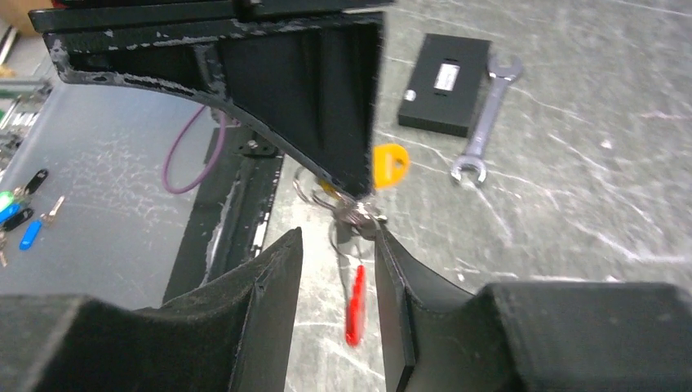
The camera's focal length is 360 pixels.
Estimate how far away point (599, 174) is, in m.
0.44
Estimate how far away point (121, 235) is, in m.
0.51
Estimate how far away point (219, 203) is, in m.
0.51
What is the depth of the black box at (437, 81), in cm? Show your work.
Physical span ≈ 10.4 cm
Endpoints: (411, 76), (484, 90)
Span in pixels = √((484 - 411)² + (90 - 76)²) = 74 px
Depth = focal length · physical span / span in pixels = 360 · 10.4 / 74 = 50.6 cm
